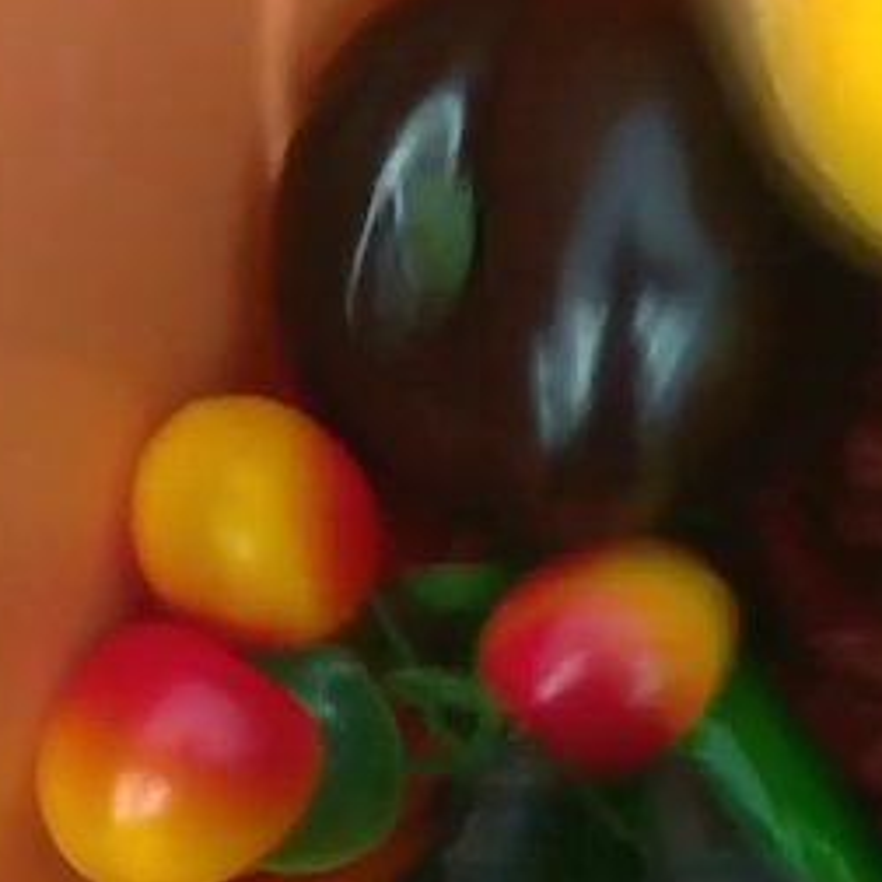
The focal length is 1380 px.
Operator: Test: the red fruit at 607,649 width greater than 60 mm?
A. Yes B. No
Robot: B
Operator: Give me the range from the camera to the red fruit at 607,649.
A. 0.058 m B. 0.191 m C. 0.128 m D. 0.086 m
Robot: C
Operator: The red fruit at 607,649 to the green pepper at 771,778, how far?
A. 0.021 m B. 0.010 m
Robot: A
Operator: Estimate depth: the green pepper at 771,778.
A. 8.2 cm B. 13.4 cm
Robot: B
